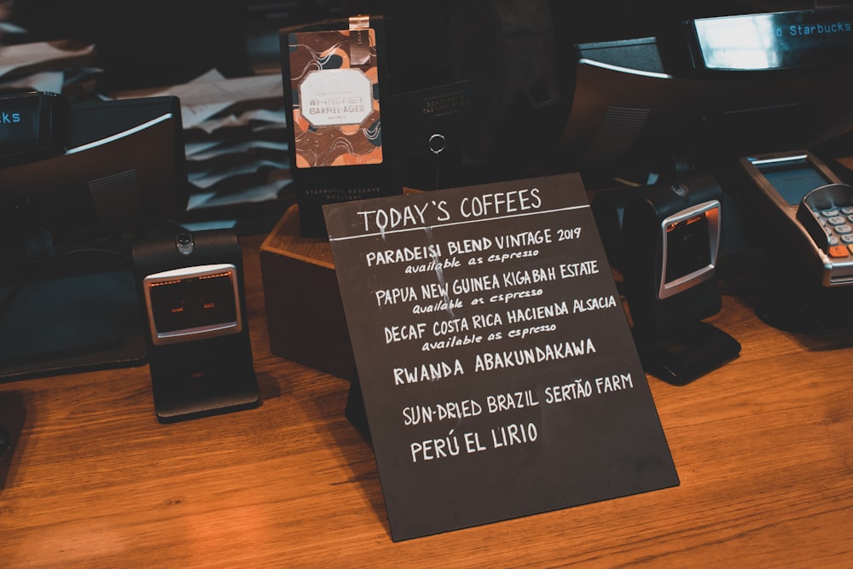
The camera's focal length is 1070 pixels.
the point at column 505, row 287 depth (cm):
86.5
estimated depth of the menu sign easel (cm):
85.4
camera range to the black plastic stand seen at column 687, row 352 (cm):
97.3
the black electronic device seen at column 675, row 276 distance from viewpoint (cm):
93.7
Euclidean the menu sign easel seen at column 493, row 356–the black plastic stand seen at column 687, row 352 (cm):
21.8
